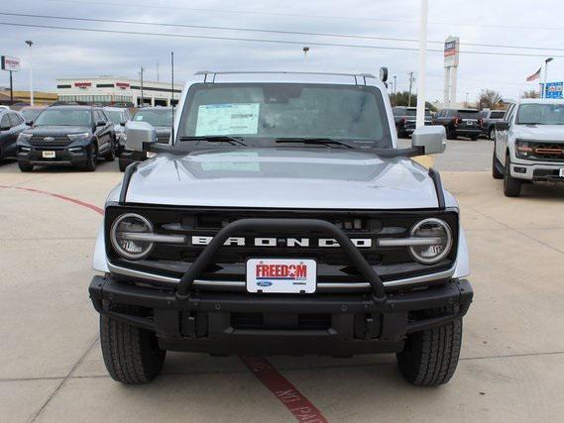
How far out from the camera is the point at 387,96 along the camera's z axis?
14.9ft

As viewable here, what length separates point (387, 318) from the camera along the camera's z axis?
284 centimetres

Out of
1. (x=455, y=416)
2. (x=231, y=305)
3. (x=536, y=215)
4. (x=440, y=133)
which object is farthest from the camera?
(x=536, y=215)

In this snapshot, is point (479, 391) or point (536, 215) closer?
point (479, 391)

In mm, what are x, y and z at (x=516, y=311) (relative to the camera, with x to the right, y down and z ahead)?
(1971, 840, 5004)

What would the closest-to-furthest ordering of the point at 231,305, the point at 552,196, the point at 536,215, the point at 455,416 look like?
the point at 231,305, the point at 455,416, the point at 536,215, the point at 552,196

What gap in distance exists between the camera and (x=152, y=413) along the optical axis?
331 cm

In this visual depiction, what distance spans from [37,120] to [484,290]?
45.2 feet

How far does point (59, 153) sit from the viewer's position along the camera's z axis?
14.8 metres

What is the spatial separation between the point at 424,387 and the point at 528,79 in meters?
50.8

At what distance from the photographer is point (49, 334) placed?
4.44m

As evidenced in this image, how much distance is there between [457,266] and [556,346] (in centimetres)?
180

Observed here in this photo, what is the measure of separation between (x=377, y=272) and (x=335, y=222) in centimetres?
32

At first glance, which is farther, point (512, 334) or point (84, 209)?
point (84, 209)

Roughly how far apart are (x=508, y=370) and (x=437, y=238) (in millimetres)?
1460

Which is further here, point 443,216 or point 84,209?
point 84,209

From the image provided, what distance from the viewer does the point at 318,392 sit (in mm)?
3563

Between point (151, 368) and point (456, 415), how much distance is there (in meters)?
1.77

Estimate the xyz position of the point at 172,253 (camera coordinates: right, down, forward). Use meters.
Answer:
(-0.54, 0.20, 2.95)

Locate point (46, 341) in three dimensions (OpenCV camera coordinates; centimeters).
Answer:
(-170, 93, 431)

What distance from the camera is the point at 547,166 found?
1040 centimetres

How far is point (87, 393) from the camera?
139 inches

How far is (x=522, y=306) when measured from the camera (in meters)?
5.13
